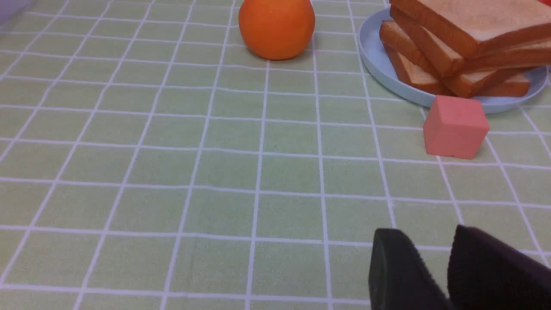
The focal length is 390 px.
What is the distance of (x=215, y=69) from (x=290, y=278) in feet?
0.74

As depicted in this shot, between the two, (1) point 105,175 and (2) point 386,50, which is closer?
(1) point 105,175

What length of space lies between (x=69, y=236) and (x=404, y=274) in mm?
227

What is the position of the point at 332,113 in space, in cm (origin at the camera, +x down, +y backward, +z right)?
(-4.1, -34.5, 4.8)

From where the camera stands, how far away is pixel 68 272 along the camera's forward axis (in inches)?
9.14

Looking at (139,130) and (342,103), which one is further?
(342,103)

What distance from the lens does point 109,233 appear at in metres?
0.25

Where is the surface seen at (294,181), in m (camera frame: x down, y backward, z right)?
(0.017, -0.289, 0.012)

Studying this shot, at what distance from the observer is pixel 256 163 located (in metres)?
0.30

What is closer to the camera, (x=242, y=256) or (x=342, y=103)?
(x=242, y=256)

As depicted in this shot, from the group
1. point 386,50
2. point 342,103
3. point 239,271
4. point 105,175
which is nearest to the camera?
point 239,271

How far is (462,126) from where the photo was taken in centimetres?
29.3

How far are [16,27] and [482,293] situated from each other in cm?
48.8

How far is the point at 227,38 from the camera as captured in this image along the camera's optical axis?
0.42 metres

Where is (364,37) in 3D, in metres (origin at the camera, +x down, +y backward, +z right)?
(-0.129, -0.412, 0.091)

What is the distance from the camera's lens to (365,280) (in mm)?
239

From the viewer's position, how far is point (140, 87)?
35.5 centimetres

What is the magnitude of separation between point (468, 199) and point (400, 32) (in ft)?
0.59

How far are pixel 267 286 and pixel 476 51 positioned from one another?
24.4 centimetres

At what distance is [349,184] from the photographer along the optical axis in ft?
0.95

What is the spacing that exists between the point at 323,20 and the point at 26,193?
35.0 centimetres

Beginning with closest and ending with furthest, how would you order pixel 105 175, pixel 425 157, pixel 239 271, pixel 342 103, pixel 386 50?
pixel 239 271
pixel 105 175
pixel 425 157
pixel 342 103
pixel 386 50

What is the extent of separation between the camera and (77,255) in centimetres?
24.0
